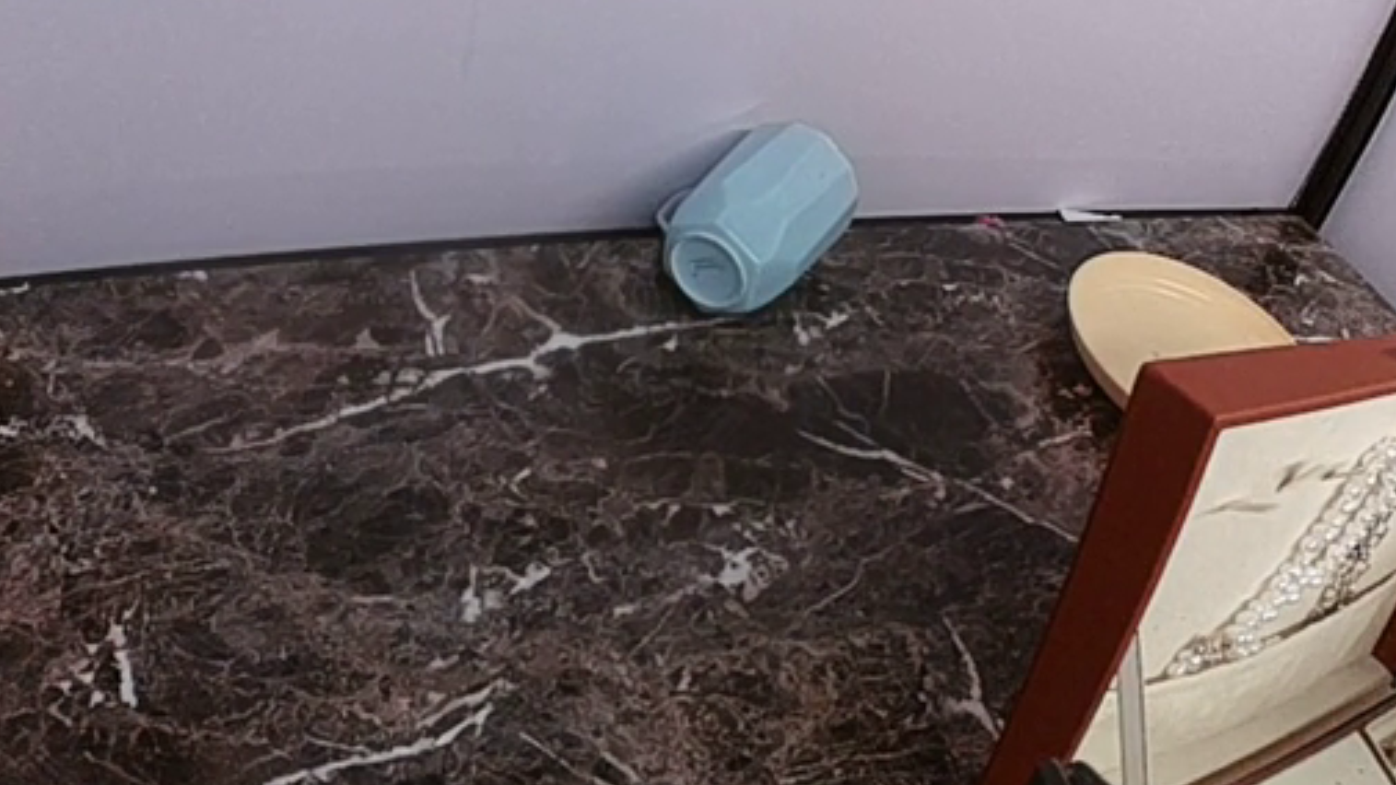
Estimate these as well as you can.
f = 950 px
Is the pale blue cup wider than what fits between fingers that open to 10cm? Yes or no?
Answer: no
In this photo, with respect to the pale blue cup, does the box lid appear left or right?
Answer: right
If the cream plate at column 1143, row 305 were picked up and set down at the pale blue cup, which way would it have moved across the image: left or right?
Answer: left
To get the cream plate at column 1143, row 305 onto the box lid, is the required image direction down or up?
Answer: down
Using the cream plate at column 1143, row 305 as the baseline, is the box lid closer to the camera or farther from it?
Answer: closer
